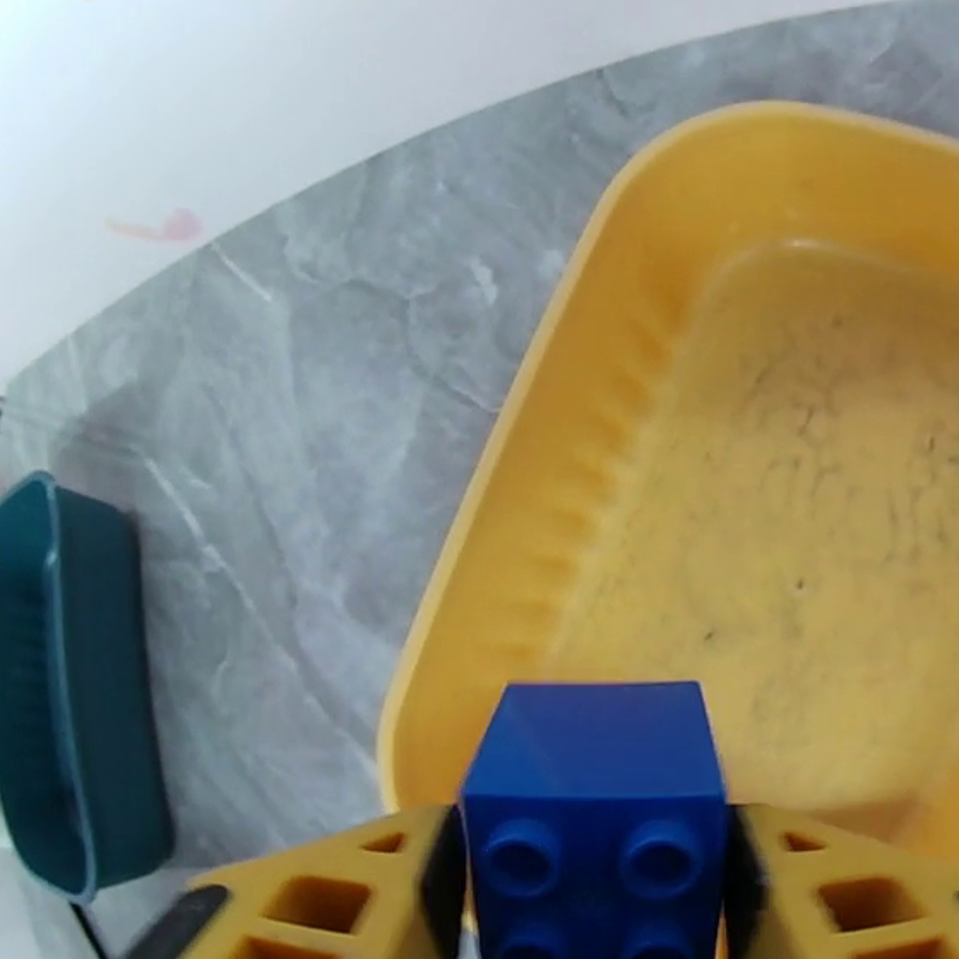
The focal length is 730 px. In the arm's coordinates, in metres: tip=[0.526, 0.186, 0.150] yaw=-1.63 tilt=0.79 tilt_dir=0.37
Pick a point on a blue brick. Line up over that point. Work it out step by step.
Blue brick: at (595, 774)
Where the gripper would land: (601, 837)
Offset right in the picture ≈ 0.003 m
Offset up in the picture ≈ 0.011 m
Picture right, in the arm's axes = (cos(yaw), sin(yaw)) = (cos(-1.63), sin(-1.63)) = (-0.059, -0.998)
Picture up, in the arm's axes = (-sin(yaw), cos(yaw)) = (0.998, -0.059)
Move = offset right · picture right + offset up · picture up = 0.003 · (-0.059, -0.998) + 0.011 · (0.998, -0.059) = (0.011, -0.004) m
Goal = tip + move = (0.526, 0.186) + (0.011, -0.004) = (0.537, 0.182) m
Length of the move = √(0.011² + (-0.004)²) = 0.012 m
Lined up before moving (within 0.02 m)? 0.012 < 0.02, so yes
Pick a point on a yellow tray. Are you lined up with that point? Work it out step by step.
Yellow tray: at (483, 601)
Where the gripper would land: (601, 837)
Offset right in the picture ≈ -0.071 m
Offset up in the picture ≈ 0.039 m
Picture right, in the arm's axes = (cos(yaw), sin(yaw)) = (cos(-1.63), sin(-1.63)) = (-0.059, -0.998)
Picture up, in the arm's axes = (-sin(yaw), cos(yaw)) = (0.998, -0.059)
Move = offset right · picture right + offset up · picture up = -0.071 · (-0.059, -0.998) + 0.039 · (0.998, -0.059) = (0.043, 0.069) m
Goal = tip + move = (0.526, 0.186) + (0.043, 0.069) = (0.569, 0.255) m
Length of the move = √(0.043² + 0.069²) = 0.081 m
Lined up (within 0.02 m)? 0.081 ≥ 0.02, so no
